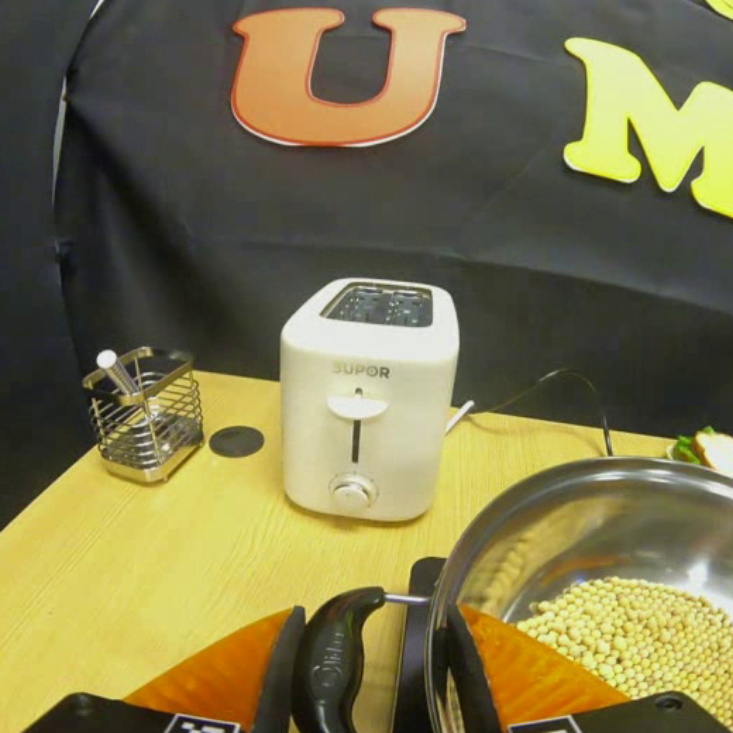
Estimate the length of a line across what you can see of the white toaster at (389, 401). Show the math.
True span ≈ 10.3 cm
Opposite edges: (281, 390), (449, 408)
Span in pixels = sqrt((449 - 281)^2 + (408 - 390)^2) = 169 px
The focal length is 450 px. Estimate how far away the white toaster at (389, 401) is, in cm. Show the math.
Distance from the camera = focal length * true span / span in pixels = 450 * 10.3 / 169 = 27.4 cm
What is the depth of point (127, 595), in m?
0.221
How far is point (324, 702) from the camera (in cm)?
9.7
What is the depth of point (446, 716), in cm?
9.9
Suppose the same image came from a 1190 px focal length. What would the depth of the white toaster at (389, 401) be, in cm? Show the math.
Distance from the camera = focal length * true span / span in pixels = 1190 * 10.3 / 169 = 72.5 cm
